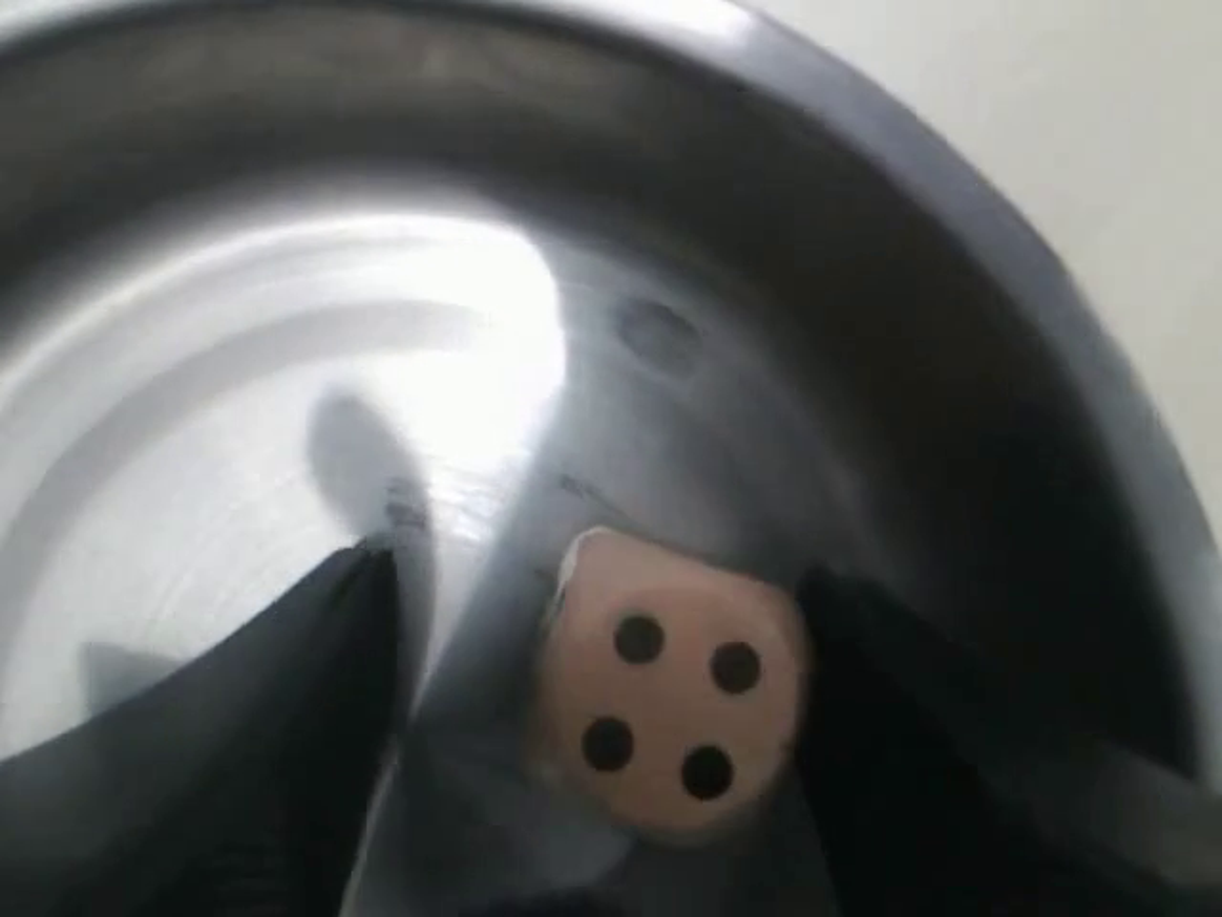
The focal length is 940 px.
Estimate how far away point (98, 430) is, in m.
0.125
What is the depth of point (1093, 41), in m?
0.141
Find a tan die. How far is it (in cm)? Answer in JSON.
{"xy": [676, 660], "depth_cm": 9.5}
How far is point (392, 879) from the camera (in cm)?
12.6
